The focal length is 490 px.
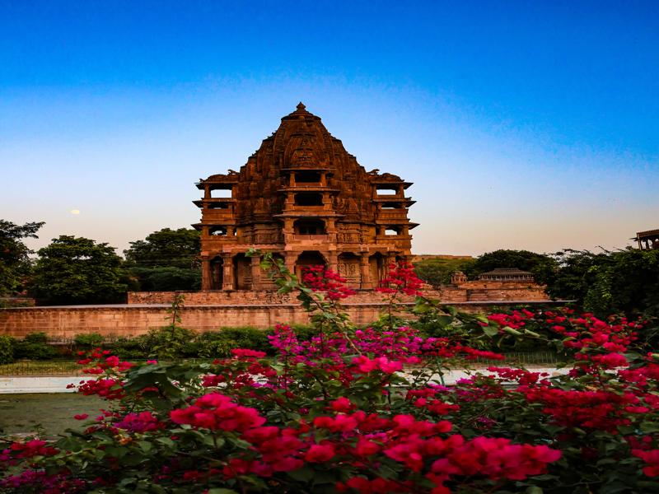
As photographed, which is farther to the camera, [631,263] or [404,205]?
[404,205]

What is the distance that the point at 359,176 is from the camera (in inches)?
1521

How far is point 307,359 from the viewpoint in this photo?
5.78 metres

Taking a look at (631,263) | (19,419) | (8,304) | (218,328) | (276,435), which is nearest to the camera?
(276,435)

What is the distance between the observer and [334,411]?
10.5 feet

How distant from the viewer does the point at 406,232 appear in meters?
37.9

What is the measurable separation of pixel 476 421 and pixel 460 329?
109cm

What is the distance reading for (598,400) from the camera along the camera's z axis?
10.5ft

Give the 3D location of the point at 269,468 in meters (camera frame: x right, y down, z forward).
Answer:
(-0.30, 1.10, 2.46)

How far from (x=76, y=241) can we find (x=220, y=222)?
35.2 ft

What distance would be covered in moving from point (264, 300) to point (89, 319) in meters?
9.02

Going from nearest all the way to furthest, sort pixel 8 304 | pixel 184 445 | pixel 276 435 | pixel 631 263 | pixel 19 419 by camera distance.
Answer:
pixel 276 435 < pixel 184 445 < pixel 19 419 < pixel 631 263 < pixel 8 304

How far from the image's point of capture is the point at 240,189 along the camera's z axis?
36.3 m

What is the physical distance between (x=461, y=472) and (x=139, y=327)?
82.0 feet

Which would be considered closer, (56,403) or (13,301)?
(56,403)

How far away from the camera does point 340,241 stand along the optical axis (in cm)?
3516

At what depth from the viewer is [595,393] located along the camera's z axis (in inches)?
129

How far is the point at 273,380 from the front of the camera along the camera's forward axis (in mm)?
5012

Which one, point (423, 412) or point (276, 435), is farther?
point (423, 412)

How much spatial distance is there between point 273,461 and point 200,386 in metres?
2.58

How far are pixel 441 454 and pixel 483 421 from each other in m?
1.95

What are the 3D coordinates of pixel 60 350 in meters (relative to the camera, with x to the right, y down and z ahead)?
(-13.12, 5.04, 24.05)

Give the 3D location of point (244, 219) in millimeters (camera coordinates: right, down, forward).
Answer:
(-6084, -1969, 35188)
